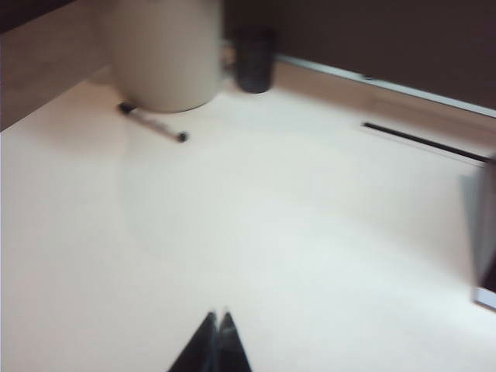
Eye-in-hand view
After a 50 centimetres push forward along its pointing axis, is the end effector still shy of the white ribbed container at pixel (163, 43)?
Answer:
no
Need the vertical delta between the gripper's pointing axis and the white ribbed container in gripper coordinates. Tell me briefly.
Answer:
About 12.9 centimetres up.
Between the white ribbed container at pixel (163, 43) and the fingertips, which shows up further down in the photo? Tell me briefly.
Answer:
In the photo, the fingertips appear further down.
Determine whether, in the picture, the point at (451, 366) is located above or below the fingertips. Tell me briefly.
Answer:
In the picture, the point at (451, 366) is below the fingertips.
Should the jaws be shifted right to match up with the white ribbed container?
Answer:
no
